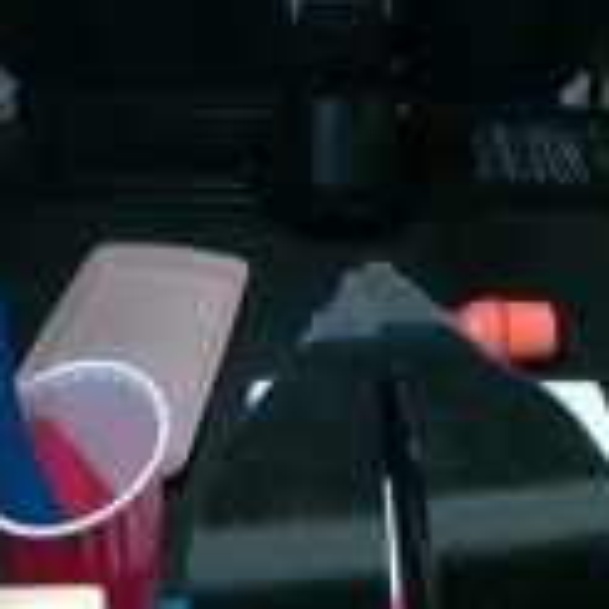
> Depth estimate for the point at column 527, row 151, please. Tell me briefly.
Roughly 77cm from the viewpoint.
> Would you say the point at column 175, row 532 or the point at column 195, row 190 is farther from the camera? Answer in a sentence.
The farther one is the point at column 195, row 190.
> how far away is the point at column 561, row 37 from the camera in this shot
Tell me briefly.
Close to 87cm.
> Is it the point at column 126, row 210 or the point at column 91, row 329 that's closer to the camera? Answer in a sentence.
That would be the point at column 91, row 329.
